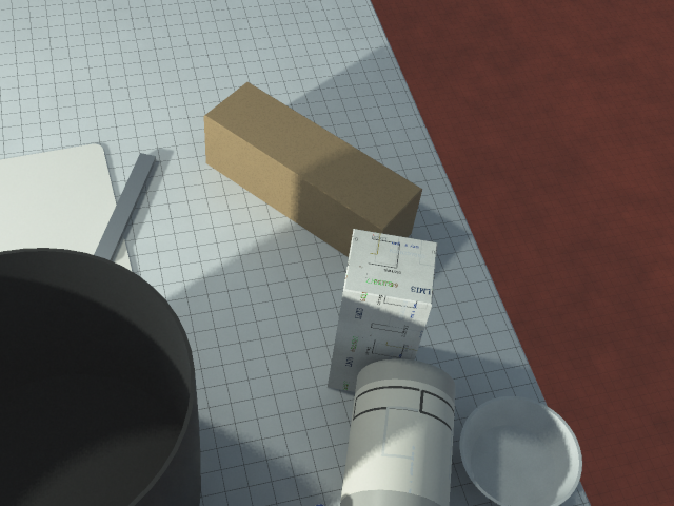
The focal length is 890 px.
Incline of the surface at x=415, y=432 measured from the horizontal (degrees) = 9
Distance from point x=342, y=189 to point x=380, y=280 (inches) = 5.8
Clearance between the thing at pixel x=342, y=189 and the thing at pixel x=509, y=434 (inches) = 5.5
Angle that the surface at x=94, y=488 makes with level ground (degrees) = 0
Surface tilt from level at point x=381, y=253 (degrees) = 0
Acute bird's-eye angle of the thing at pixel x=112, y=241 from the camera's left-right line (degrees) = 79
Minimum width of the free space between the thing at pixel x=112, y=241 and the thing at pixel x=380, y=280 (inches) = 7.1
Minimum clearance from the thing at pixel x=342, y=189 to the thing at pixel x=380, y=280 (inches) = 2.2
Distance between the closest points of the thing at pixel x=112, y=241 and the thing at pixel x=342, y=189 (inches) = 1.6
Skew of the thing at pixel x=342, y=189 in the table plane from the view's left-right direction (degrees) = 37
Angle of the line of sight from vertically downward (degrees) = 37
